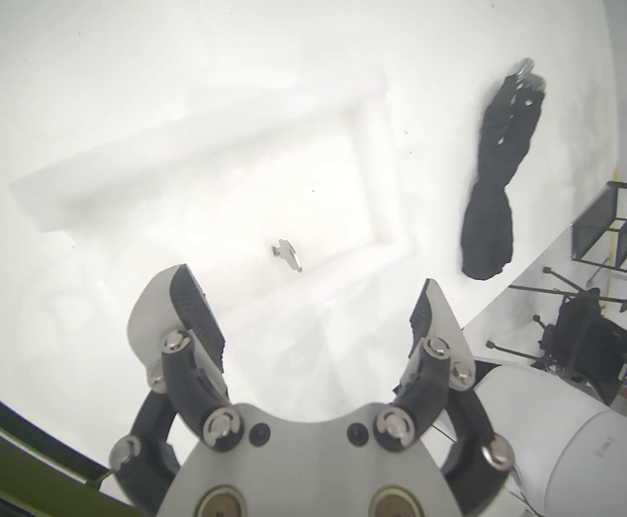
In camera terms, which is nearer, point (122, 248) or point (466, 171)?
point (122, 248)

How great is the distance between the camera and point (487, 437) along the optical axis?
6.4cm

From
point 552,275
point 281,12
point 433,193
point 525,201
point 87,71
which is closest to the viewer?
point 87,71

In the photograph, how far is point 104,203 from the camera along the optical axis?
0.161 m

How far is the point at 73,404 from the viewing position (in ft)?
0.644

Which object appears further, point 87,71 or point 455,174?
point 455,174

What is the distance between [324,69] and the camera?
196 mm

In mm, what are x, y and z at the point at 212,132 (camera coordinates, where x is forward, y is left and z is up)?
(180, 77, 108)

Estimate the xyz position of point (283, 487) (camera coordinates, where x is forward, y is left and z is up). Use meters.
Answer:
(0.049, 0.006, -0.048)

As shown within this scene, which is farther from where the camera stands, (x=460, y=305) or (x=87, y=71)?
(x=460, y=305)

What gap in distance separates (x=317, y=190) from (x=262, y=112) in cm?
7.8

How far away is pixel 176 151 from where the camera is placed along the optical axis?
175mm

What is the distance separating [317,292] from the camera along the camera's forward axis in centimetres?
23.2

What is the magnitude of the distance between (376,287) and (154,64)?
28.5 centimetres

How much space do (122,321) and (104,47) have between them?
200 mm

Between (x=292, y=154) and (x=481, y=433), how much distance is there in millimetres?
213

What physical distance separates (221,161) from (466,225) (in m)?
0.296

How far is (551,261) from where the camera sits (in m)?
1.734

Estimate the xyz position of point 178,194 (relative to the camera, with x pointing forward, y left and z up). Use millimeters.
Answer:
(173, 99, 57)

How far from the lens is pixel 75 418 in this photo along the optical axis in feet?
0.657

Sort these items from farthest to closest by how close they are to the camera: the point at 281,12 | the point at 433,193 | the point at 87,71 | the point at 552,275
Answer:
the point at 552,275 > the point at 433,193 > the point at 281,12 > the point at 87,71

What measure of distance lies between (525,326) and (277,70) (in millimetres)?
2533

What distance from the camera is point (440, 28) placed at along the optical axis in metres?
0.220
